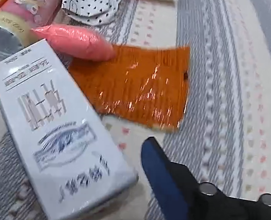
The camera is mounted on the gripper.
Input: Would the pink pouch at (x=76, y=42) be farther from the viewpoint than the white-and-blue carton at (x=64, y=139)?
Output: yes
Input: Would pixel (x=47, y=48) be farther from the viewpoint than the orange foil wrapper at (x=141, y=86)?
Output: no
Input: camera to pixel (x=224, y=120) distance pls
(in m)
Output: roughly 0.194 m
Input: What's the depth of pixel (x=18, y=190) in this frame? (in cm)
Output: roughly 14.4 cm
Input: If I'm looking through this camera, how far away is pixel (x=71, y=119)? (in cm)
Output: roughly 13.9 cm
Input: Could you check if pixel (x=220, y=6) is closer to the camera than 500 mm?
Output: yes
